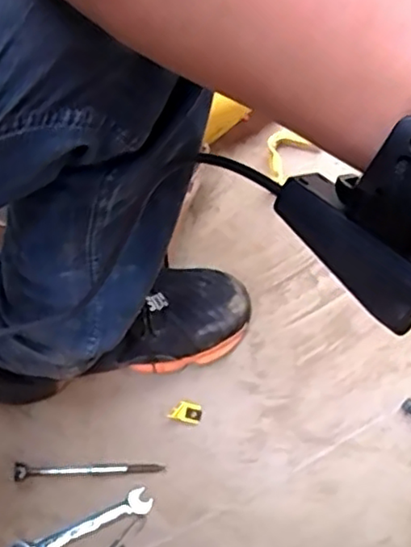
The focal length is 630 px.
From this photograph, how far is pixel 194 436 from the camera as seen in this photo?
621mm

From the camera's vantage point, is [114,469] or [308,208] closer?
[308,208]

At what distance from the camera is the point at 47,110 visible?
0.28m

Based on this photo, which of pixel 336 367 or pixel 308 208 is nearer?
pixel 308 208

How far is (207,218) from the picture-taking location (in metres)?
0.74

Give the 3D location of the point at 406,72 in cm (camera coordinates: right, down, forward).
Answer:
(5.8, -5.9, 18.3)

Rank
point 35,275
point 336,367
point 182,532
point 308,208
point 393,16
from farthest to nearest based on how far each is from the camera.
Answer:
point 336,367 > point 182,532 > point 35,275 > point 308,208 > point 393,16

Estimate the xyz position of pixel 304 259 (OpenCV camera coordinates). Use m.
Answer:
(0.112, -0.017, 0.727)

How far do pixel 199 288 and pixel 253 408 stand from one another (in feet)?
0.43

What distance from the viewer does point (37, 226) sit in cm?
39.9

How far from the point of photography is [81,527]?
57.7cm

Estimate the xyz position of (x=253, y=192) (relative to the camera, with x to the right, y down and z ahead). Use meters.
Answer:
(0.058, -0.099, 0.767)

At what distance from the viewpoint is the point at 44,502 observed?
1.915 ft

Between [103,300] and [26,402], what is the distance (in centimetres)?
21.3

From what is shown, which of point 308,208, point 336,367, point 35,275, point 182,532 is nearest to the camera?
point 308,208

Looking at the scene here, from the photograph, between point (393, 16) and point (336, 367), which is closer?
point (393, 16)

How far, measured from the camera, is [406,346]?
685 mm

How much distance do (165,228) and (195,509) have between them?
0.980 feet

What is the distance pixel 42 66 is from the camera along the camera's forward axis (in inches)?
10.27

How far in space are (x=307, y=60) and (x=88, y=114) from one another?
131 mm

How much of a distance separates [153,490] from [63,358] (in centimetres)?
17.3

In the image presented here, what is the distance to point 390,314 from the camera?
0.789 ft

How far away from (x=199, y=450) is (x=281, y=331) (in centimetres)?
15.3
